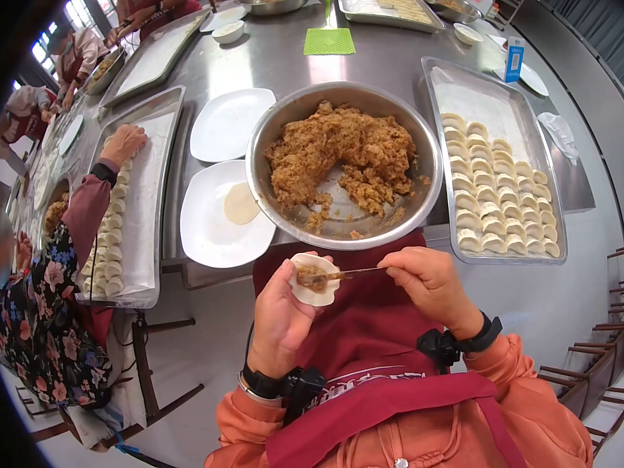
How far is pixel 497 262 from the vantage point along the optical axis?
0.303 m

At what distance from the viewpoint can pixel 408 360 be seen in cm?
34.6

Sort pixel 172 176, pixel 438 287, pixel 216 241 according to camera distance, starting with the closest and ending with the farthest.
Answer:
pixel 438 287 → pixel 216 241 → pixel 172 176

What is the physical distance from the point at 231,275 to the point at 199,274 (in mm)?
131

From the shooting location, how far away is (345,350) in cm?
35.1

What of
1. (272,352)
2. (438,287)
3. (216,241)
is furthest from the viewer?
(216,241)

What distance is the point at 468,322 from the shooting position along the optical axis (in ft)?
0.700

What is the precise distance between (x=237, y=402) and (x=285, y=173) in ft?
1.044

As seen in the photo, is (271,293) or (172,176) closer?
(271,293)

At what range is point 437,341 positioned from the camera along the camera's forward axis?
0.820 feet

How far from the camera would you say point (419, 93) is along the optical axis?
468mm

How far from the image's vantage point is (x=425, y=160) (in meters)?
0.325

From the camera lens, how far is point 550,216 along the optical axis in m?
0.321

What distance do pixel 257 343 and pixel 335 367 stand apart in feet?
0.518

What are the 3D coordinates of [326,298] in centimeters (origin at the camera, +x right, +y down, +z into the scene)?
(1.7, 7.9, 28.6)

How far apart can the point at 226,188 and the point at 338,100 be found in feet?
0.799

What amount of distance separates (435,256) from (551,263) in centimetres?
34.6

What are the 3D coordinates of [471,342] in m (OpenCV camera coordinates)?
(0.185, 0.129, 0.215)

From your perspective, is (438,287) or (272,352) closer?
(438,287)

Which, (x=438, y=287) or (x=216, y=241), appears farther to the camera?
(x=216, y=241)

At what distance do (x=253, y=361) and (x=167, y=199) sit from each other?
36.3 cm

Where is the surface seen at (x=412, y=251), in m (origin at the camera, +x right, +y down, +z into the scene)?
(0.104, 0.018, 0.231)

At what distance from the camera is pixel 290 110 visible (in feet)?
1.156
